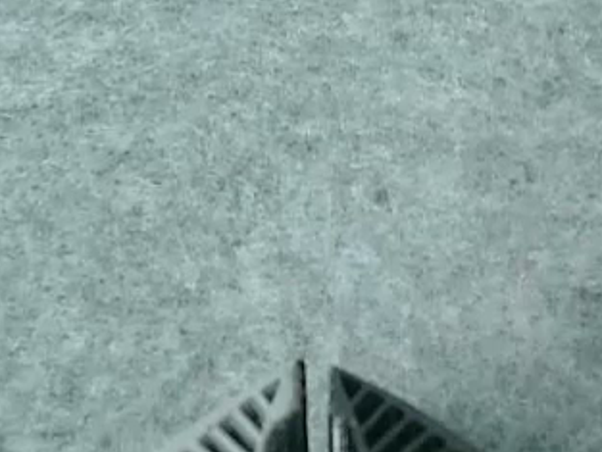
Roughly how far is the spot at pixel (270, 93) from the spot at pixel (468, 195) in the actual scene in m? Round it. -> 0.06
Distance, the spot at pixel (370, 224) to the spot at pixel (110, 87) in m? Round it. -> 0.08
How long would a straight line from the spot at pixel (433, 447) to the spot at pixel (383, 170) be in m? Round it. -> 0.11
Is distance camera to the spot at pixel (404, 164) smaller than 0.1 meters? (Y/N) -> N
How far is the spot at pixel (468, 195) from where the picture was taken in m? Round it. -> 0.20
Give the depth of the spot at pixel (433, 447) relative to the camera. Measure in m. Round it. -> 0.11
